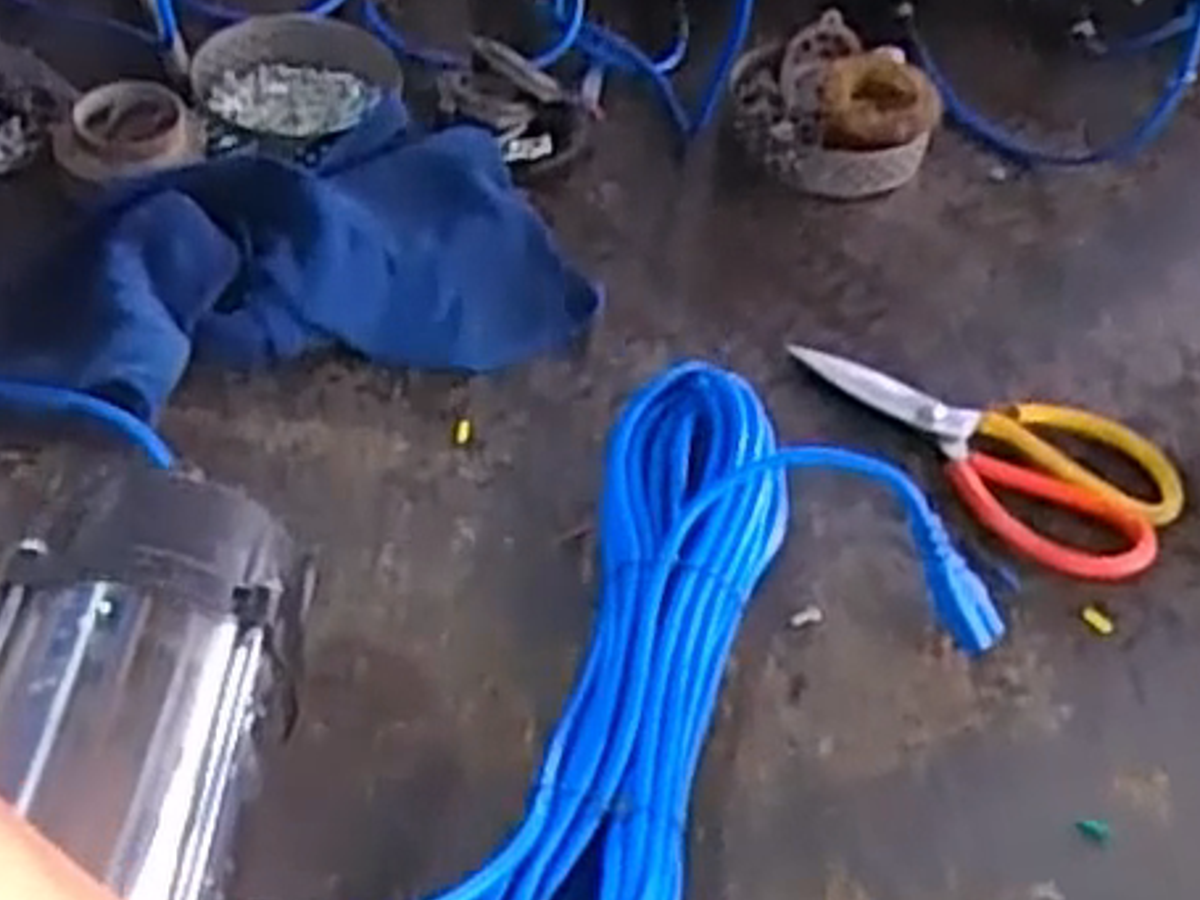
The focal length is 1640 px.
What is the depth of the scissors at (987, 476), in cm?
87.0
